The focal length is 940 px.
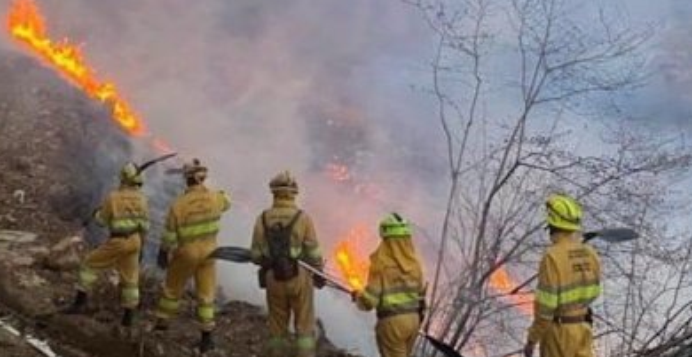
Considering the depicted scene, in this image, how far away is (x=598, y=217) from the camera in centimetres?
1477

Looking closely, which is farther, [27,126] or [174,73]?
[174,73]

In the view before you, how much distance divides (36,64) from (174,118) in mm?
3477

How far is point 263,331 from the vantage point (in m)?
9.37

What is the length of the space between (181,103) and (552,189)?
12.2 m

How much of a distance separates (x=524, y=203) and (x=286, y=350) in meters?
7.30

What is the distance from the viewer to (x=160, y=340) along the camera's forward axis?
8.71 meters

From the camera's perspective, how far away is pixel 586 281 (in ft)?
22.4

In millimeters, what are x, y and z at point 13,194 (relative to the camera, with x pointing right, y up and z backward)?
(-4590, -218, -12733)

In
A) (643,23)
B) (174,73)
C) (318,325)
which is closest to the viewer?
(318,325)

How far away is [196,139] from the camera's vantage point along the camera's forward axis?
22382mm

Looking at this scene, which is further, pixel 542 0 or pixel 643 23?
pixel 643 23

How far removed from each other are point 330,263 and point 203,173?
603 inches

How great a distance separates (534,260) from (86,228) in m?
7.18

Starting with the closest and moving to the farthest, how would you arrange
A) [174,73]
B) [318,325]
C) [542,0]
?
1. [318,325]
2. [542,0]
3. [174,73]

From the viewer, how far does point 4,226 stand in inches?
458

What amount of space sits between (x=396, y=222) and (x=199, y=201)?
2.15 m

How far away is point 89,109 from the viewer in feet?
60.4

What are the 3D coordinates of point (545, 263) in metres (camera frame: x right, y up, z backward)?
(1.41, -0.61, -6.78)

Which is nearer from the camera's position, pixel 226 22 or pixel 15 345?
pixel 15 345

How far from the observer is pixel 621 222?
49.5ft

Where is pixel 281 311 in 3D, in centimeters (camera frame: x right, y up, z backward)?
(-58, -118, -834)

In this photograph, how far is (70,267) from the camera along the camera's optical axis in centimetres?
1040
